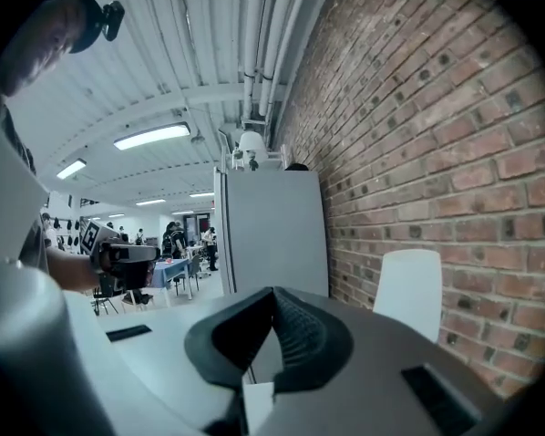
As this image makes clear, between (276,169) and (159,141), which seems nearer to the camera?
(276,169)

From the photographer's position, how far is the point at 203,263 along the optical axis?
14.530 ft

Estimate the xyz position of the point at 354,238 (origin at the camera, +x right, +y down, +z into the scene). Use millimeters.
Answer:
(379, 93, 576)

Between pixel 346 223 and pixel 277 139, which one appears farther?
pixel 277 139

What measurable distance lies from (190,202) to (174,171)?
1518 mm

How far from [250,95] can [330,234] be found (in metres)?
1.442

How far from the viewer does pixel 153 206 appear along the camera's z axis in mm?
4415

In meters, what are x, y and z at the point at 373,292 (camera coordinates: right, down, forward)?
(0.419, 0.306, 0.455)

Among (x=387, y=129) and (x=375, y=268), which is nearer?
(x=387, y=129)

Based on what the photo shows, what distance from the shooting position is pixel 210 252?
14.000 feet

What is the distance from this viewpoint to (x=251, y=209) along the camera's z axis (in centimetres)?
65.6

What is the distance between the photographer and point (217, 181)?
24.52 inches

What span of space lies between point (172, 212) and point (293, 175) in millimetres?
5232

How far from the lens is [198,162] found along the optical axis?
2961 millimetres

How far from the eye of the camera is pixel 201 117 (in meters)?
1.661

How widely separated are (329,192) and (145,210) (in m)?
6.452

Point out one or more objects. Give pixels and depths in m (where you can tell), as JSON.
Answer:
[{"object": "refrigerator", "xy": [270, 233], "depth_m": 0.661}, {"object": "brick wall", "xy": [451, 150]}]

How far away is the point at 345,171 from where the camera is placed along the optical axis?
23.55 inches
